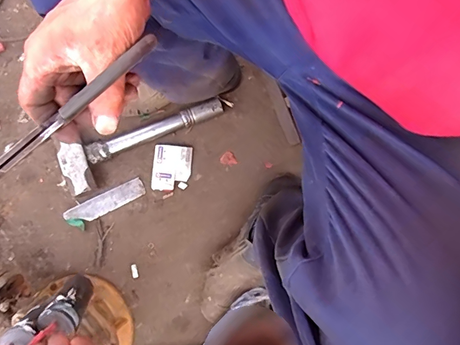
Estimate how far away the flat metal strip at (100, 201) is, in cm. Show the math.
Edges: (65, 220), (143, 183)
Actual size ~ 16.3 cm
Apparent size = sqrt((143 - 65)**2 + (220 - 183)**2) = 86 px
Focal length ~ 400 px
Depth = focal length * actual size / apparent size = 400 * 16.3 / 86 = 75.8 cm
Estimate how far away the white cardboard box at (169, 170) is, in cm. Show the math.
Edges: (170, 144), (170, 191)
Actual size ~ 8.9 cm
Apparent size = 191 - 144 = 47 px
Depth = focal length * actual size / apparent size = 400 * 8.9 / 47 = 75.7 cm
